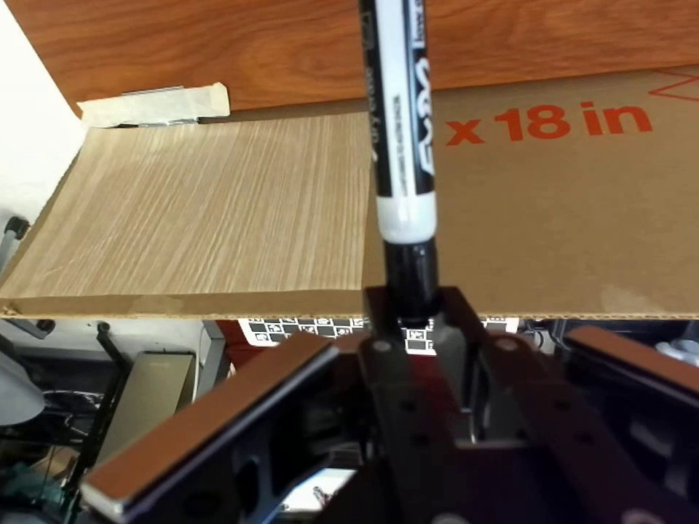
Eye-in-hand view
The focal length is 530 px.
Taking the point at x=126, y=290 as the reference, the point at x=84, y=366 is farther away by 177.0 centimeters.
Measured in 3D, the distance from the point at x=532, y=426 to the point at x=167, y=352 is 211.6 centimeters.
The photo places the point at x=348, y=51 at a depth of 33.3 centimeters.
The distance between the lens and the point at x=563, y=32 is 31.1 centimeters.
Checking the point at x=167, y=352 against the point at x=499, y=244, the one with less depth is the point at x=499, y=244.
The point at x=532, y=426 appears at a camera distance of 9.4 centimeters.
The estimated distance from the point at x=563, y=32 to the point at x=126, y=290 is 28.8 centimeters.
